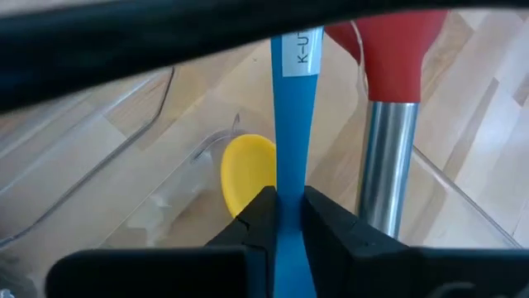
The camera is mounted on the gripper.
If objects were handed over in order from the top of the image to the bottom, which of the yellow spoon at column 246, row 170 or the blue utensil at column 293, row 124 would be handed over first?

the blue utensil

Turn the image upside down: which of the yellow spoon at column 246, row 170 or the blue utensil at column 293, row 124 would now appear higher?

the yellow spoon

